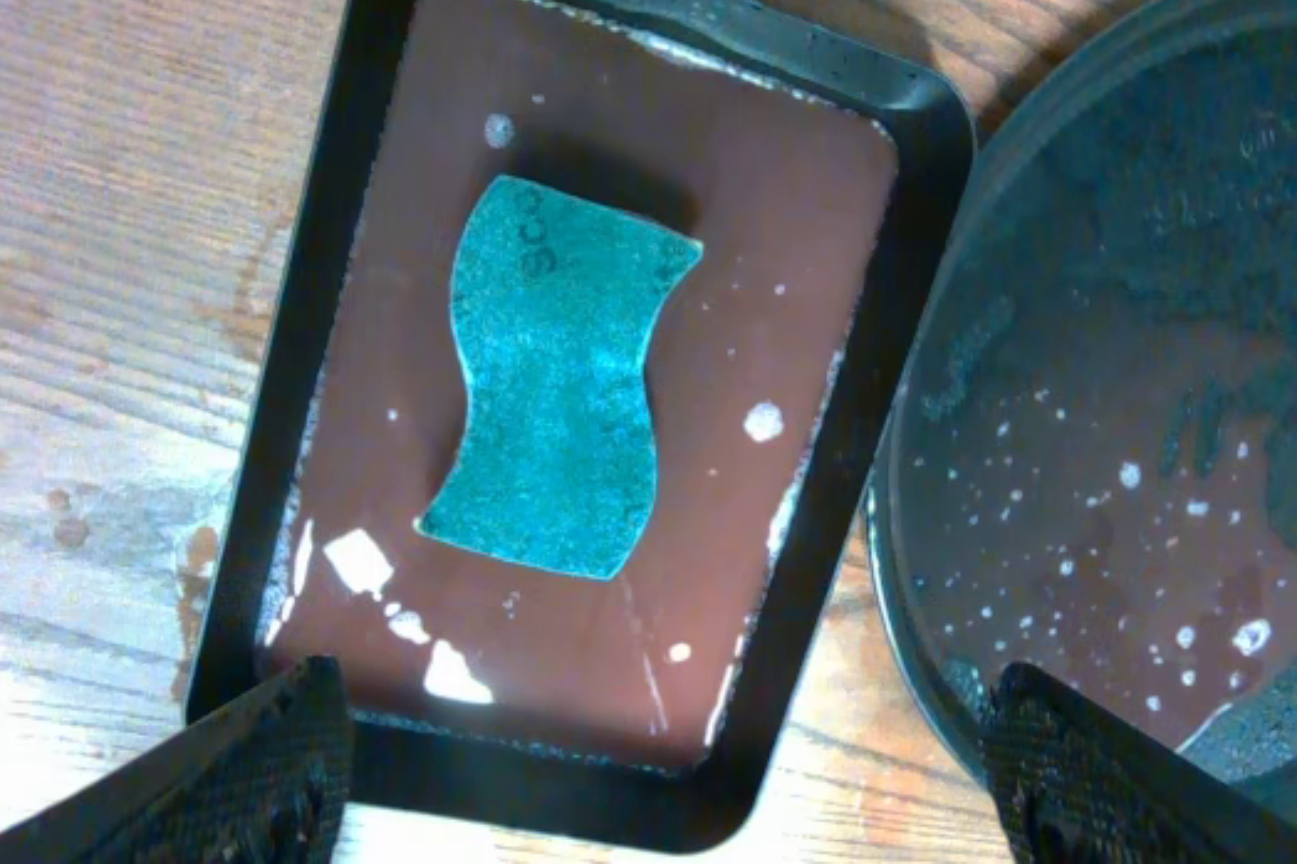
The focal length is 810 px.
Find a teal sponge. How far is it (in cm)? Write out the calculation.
Location: (555, 382)
Endpoints: (518, 564), (588, 201)
Size in pixels = √((588 - 518)² + (564 - 201)²) = 370 px
Physical size ≈ 11.5 cm
Distance = focal length × physical size / size in pixels = 810 × 11.5 / 370 = 25.2 cm
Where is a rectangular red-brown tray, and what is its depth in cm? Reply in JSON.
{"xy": [850, 295], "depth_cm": 28.9}
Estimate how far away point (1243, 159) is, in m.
0.301
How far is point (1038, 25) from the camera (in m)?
0.285
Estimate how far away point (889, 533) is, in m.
0.301
